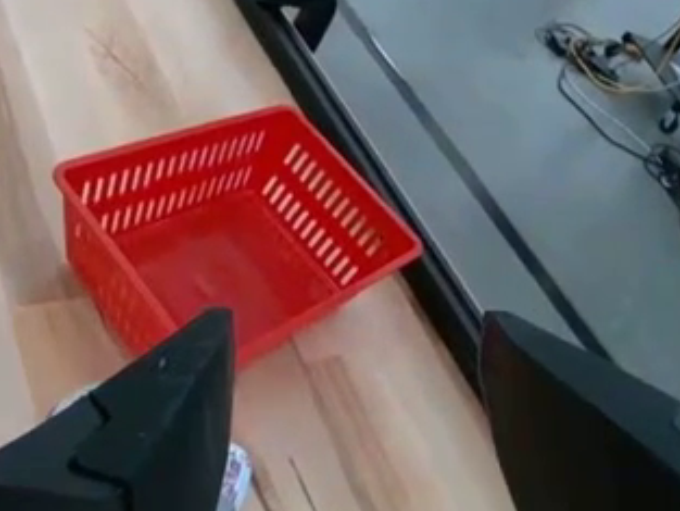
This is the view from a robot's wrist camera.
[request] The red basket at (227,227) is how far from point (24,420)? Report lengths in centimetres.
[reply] Close to 15.3 centimetres.
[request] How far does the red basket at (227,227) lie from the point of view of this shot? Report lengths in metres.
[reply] About 0.390 metres.
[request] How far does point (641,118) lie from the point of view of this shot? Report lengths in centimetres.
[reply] 321.0 centimetres or so.
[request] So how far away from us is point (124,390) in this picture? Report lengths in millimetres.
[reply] That's 76 millimetres.
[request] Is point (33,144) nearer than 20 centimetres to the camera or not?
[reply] No.
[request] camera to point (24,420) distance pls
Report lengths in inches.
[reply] That's 10.9 inches.
